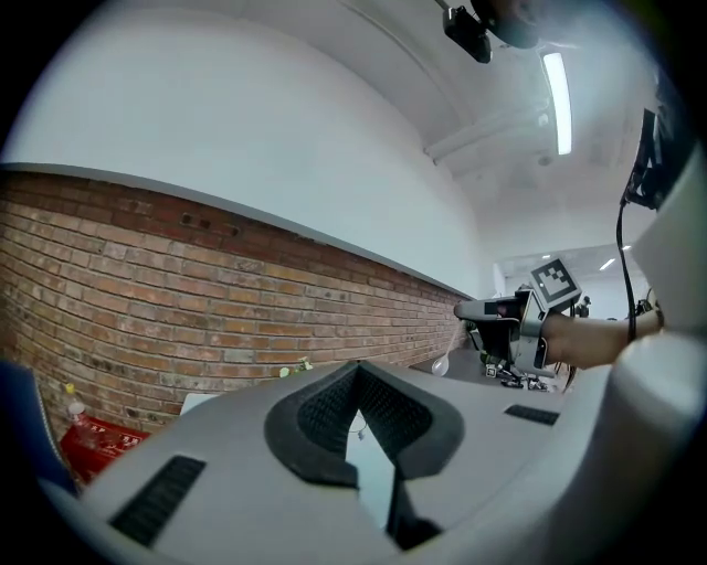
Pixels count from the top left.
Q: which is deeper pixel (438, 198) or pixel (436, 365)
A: The farther one is pixel (438, 198).
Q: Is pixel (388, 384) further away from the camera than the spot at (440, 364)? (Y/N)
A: N
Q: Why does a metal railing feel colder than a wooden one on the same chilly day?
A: Metal conducts heat away from your hand faster than wood does, so it feels colder even at the same temperature.
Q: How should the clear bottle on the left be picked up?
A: Grip it gently around its body and keep it upright, so that it isn't crushed or tipped over.
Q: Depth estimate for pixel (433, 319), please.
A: Close to 1377 millimeters.
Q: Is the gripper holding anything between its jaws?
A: A pale, flat strip shows between the black jaws, but it isn't clear whether they are gripping it.
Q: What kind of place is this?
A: It is an indoor room with a white ceiling and a wall that is brick below and white above.
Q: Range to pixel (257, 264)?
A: Somewhere near 594 millimeters.
